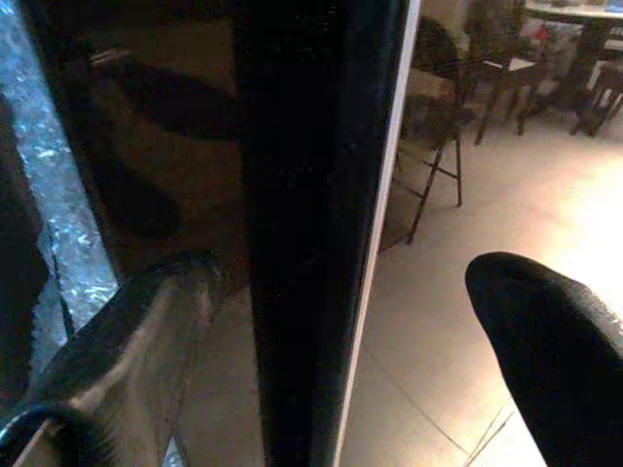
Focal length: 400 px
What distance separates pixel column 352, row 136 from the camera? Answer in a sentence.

Seen from the camera, pixel column 352, row 136 lies at a depth of 3.8 in.

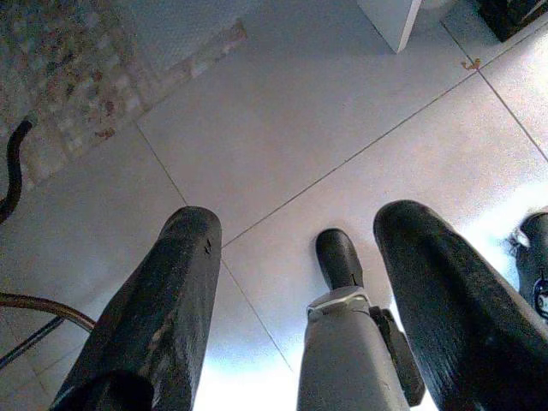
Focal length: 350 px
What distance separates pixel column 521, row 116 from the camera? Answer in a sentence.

Seen from the camera, pixel column 521, row 116 lies at a depth of 22.7 in.

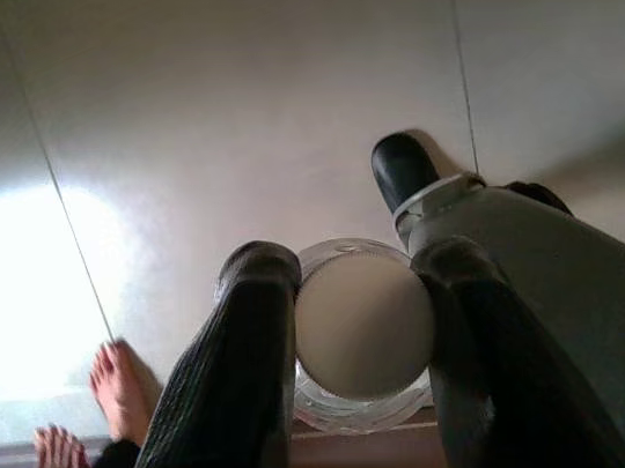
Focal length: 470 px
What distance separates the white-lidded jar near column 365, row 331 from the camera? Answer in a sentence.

Seen from the camera, the white-lidded jar near column 365, row 331 lies at a depth of 3.4 in.

